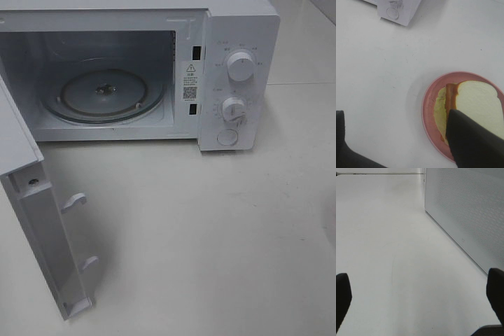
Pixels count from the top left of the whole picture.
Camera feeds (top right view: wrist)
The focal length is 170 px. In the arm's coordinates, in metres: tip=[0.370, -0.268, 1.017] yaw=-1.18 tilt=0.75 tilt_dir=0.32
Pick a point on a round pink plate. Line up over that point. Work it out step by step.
Round pink plate: pixel (431, 104)
Where the gripper would land: (383, 139)
Gap right in the image ≈ 0.108 m
Gap up in the image ≈ 0.076 m
Image right, in the arm's axes = (cos(yaw), sin(yaw)) = (cos(-1.18), sin(-1.18)) = (0.381, -0.925)
Image up, in the arm's axes = (-sin(yaw), cos(yaw)) = (0.925, 0.381)
Move = gap right × image right + gap up × image up = 0.108 × (0.381, -0.925) + 0.076 × (0.925, 0.381) = (0.111, -0.071) m
Goal = tip + move = (0.370, -0.268) + (0.111, -0.071) = (0.481, -0.339) m
Length of the move = √(0.111² + (-0.071)²) = 0.132 m
Already lined up (within 0.02 m)? 0.132 ≥ 0.02, so no
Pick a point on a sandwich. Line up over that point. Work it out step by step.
Sandwich: pixel (475, 108)
Where the gripper would land: (383, 139)
Gap right in the image ≈ 0.185 m
Gap up in the image ≈ 0.059 m
Image right, in the arm's axes = (cos(yaw), sin(yaw)) = (cos(-1.18), sin(-1.18)) = (0.381, -0.925)
Image up, in the arm's axes = (-sin(yaw), cos(yaw)) = (0.925, 0.381)
Move = gap right × image right + gap up × image up = 0.185 × (0.381, -0.925) + 0.059 × (0.925, 0.381) = (0.125, -0.149) m
Goal = tip + move = (0.370, -0.268) + (0.125, -0.149) = (0.495, -0.417) m
Length of the move = √(0.125² + (-0.149)²) = 0.194 m
Already lined up (within 0.02 m)? 0.194 ≥ 0.02, so no
